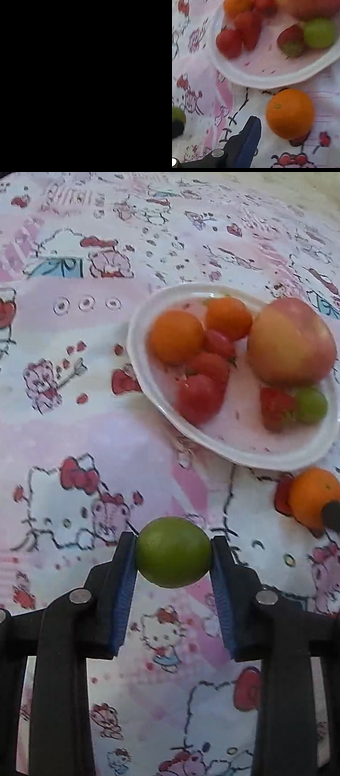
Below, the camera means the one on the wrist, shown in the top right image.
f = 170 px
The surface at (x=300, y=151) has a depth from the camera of 5.7 in.
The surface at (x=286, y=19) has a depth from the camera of 8.1 in.
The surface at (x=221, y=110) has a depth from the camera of 8.4 in.
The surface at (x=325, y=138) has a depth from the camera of 5.4 in.
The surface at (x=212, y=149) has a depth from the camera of 7.2 in.
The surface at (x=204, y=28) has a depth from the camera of 10.8 in.
